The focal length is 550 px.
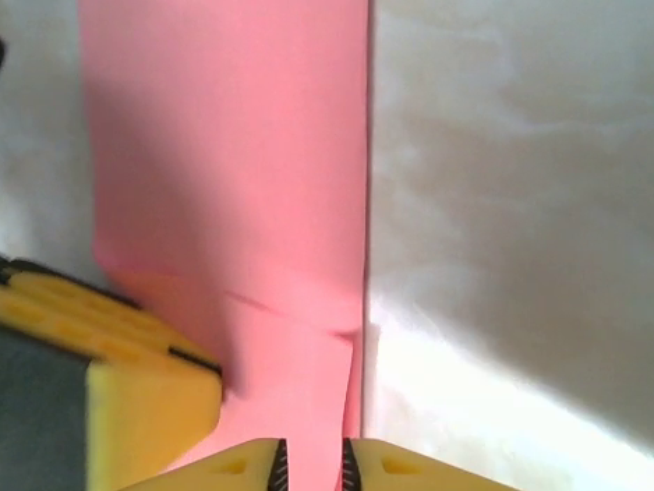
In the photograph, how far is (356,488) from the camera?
2.96 inches

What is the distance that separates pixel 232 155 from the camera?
13.7 cm

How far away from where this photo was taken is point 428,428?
121 mm

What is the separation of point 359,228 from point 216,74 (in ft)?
0.174

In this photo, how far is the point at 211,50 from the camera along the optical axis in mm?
134

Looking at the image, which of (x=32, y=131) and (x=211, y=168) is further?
(x=32, y=131)

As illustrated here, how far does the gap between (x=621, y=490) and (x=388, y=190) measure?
0.236 ft

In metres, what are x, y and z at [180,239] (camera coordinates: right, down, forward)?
(-0.041, -0.002, 0.154)

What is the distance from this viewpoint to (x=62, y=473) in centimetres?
11.2

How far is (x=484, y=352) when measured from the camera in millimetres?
111

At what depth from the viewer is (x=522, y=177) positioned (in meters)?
0.100

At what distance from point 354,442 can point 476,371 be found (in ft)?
0.125

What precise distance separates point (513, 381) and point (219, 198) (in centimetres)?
8.3

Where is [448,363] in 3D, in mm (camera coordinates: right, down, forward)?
(25, 25, 116)

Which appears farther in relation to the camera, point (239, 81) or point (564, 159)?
point (239, 81)

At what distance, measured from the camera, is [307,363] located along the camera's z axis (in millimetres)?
137

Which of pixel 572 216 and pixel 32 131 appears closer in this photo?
pixel 572 216

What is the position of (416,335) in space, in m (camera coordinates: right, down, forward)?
(0.019, 0.019, 0.119)

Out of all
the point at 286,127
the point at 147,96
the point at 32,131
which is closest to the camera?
the point at 286,127

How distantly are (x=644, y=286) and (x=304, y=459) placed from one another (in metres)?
0.093

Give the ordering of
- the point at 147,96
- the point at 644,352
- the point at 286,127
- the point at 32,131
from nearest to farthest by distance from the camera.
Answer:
1. the point at 644,352
2. the point at 286,127
3. the point at 147,96
4. the point at 32,131

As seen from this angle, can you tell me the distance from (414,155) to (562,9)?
3.5cm

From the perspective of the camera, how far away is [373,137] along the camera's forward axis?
0.377 ft
